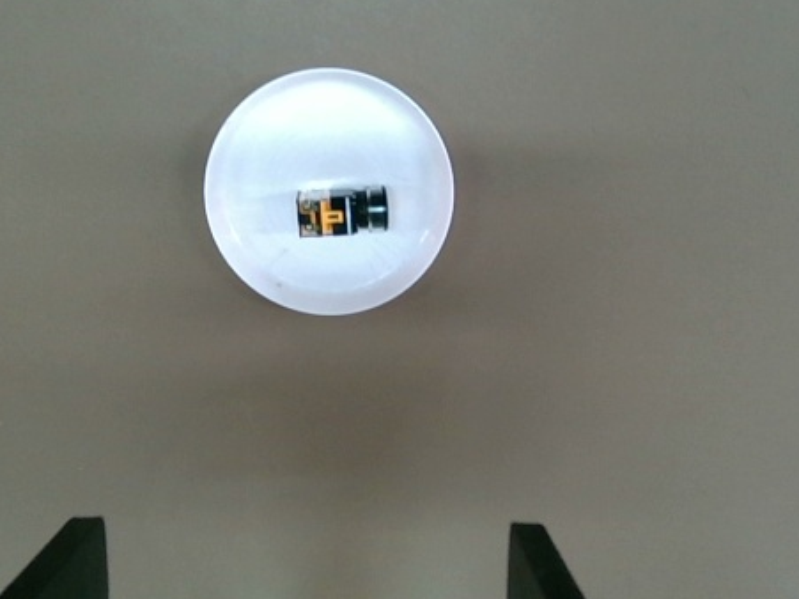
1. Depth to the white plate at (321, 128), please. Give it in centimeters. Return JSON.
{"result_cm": 50.8}
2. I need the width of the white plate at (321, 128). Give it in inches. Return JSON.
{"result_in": 7.3}
